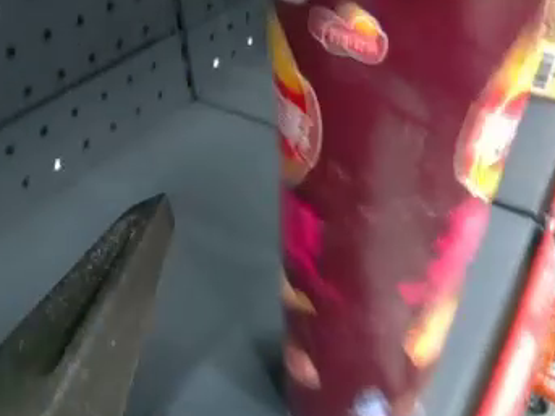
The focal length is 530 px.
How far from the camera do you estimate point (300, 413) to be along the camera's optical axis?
0.201 meters

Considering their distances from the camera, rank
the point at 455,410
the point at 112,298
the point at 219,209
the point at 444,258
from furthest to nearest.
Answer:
the point at 219,209 → the point at 455,410 → the point at 444,258 → the point at 112,298

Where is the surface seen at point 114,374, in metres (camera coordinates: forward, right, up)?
(0.093, -0.028, -0.029)

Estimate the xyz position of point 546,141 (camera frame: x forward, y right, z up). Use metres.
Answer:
(0.362, 0.190, 0.047)

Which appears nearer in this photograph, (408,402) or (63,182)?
(408,402)

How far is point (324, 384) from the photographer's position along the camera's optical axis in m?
0.175

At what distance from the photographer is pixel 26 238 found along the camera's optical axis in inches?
11.62

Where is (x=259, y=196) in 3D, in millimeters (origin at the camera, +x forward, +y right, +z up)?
(319, -10, 6)

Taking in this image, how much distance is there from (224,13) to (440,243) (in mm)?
330

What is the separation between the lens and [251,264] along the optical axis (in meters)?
0.280

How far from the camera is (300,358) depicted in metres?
0.177

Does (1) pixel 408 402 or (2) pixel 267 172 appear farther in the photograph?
(2) pixel 267 172

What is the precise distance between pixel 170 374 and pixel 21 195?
5.92 inches

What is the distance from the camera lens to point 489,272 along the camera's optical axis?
0.901 ft

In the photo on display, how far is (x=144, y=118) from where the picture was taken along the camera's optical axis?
0.376 metres

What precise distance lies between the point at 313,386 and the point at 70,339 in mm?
113

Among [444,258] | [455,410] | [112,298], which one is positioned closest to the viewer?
[112,298]

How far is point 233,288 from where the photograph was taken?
10.60 inches

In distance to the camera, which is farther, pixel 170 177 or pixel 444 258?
pixel 170 177

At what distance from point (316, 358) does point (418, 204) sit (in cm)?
7.2

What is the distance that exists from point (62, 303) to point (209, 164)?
0.827 ft

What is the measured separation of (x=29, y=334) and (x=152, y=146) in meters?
0.277

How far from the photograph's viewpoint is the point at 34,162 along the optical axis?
0.327m
